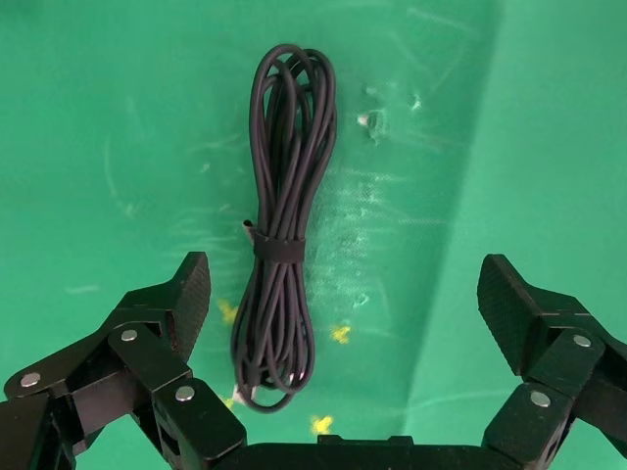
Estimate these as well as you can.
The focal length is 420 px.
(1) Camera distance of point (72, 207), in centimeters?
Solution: about 21.3 centimeters
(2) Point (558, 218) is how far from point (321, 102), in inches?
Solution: about 5.4 inches
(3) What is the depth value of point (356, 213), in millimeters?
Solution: about 208 millimeters
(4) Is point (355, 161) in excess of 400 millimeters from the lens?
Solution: no
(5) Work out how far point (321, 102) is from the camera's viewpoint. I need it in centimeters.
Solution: about 17.4 centimeters
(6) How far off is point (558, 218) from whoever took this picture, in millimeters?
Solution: about 215 millimeters
